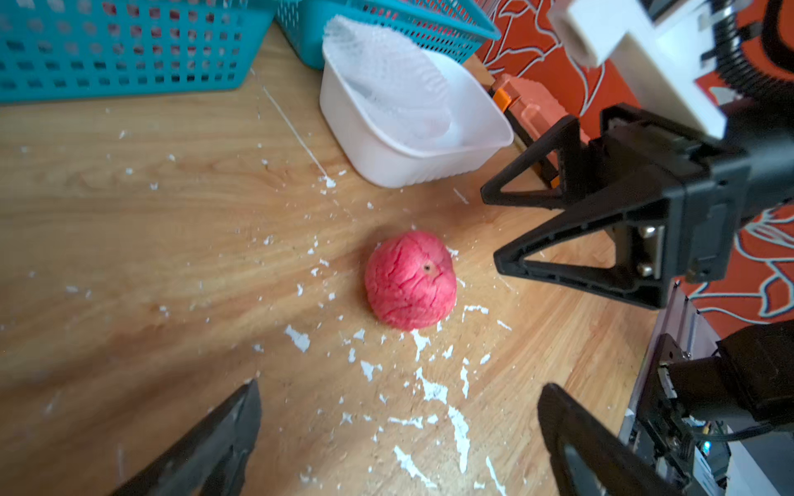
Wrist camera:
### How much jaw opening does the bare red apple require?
approx. 6.6 cm

